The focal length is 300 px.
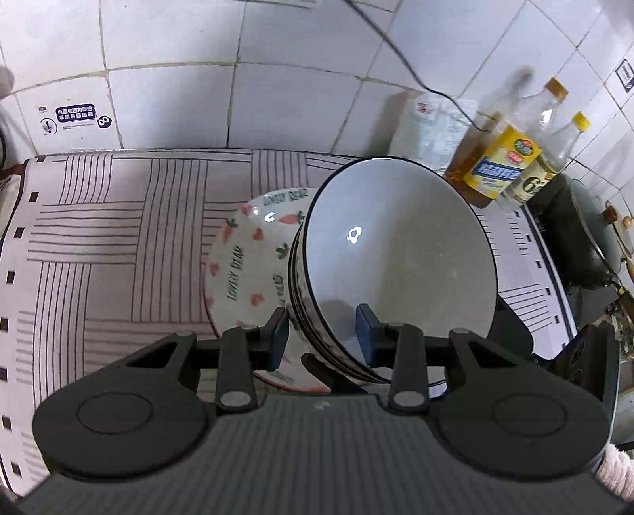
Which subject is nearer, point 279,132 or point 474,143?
point 279,132

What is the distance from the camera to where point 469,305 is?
14.9 cm

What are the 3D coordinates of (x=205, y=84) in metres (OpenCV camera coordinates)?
(-0.127, -0.178, 0.273)

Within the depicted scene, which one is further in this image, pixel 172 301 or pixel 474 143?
pixel 474 143

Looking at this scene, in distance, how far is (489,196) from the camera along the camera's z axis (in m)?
0.42

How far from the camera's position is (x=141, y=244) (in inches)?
10.60

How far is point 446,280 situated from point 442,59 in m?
0.28

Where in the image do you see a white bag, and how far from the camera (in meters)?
[432,131], 0.340 meters

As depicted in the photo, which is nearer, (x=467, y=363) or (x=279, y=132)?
(x=467, y=363)

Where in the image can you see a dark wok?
[587,234]

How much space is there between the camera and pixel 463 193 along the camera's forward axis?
0.44m

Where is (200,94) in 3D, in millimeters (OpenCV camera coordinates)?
(-136, -171, 285)

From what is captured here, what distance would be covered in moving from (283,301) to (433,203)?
16.1 cm

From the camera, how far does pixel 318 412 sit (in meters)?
0.06

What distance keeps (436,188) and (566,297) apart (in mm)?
525

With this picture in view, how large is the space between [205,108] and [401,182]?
26.5cm

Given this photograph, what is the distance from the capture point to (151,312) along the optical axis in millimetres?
242

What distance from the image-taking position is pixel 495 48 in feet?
0.86

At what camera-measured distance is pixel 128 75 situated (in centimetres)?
22.9
